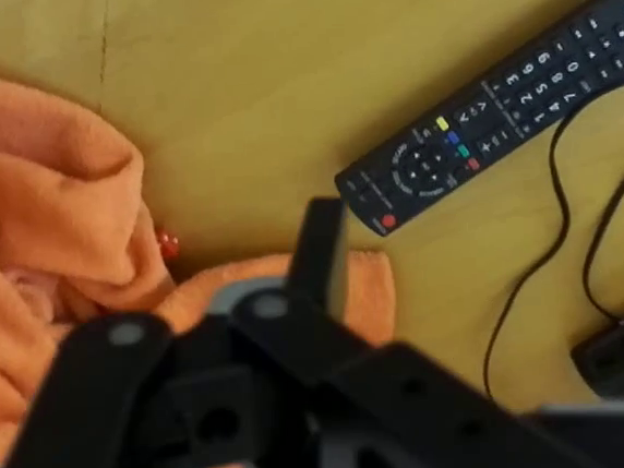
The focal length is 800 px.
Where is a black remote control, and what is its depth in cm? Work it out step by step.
Pixel: (505, 104)
Endpoints: (484, 74), (529, 139)
Size in the image = sqrt((529 - 484)**2 + (139 - 74)**2) = 79 px
Real size ~ 4.8 cm
Depth = focal length * real size / size in the image = 800 * 4.8 / 79 = 48.6 cm
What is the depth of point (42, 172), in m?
0.436
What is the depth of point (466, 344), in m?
0.558
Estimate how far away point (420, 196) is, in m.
0.477
